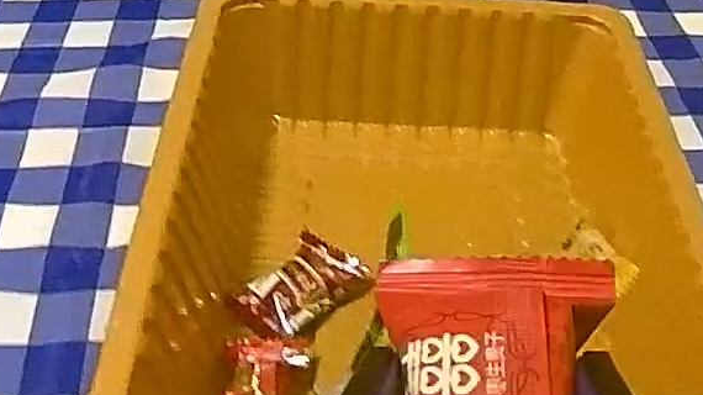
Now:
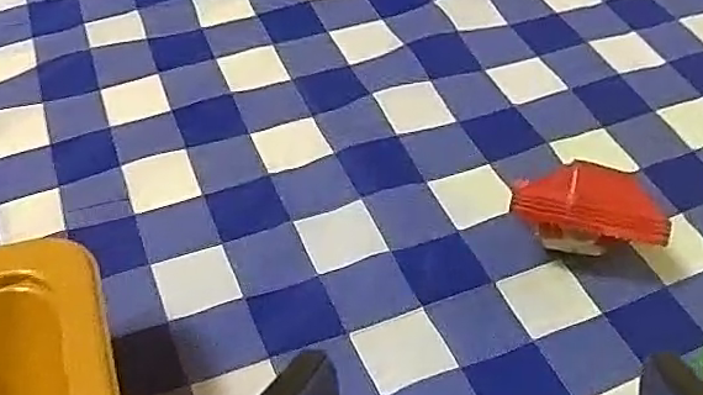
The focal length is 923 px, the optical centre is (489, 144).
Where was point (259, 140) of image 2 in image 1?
[679, 16]
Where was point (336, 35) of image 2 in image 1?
out of view
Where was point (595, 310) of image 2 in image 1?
out of view
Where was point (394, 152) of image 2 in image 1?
out of view
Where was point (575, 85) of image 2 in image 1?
out of view
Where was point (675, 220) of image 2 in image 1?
out of view
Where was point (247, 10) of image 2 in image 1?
out of view
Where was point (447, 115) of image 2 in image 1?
out of view
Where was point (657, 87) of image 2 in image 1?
out of view
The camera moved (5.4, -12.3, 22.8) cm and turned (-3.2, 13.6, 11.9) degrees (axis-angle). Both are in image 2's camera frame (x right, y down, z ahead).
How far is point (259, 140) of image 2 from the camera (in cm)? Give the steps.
Match in image 1: (679, 16)
Lens distortion: small
With the camera's turn undone = (679, 16) rotated by (3.2, -13.6, -11.9) degrees = (424, -48)
Parallax in y = -48 - 140 = -188 px
Pixels from centre = -48 - 144 = -192 px
Depth = (focal length × move down - pixels from centre × move ahead) / parallax = (923 × (-12.3) - (-192) × 22.8) / (-188) = (-11352.9 - (-4377.6)) / (-188) = -6975.3 / (-188) = 37.1 cm
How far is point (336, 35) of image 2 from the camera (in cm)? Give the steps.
Match in image 1: out of view, so can't triangulate
Estimated depth ≈ 42.5 cm
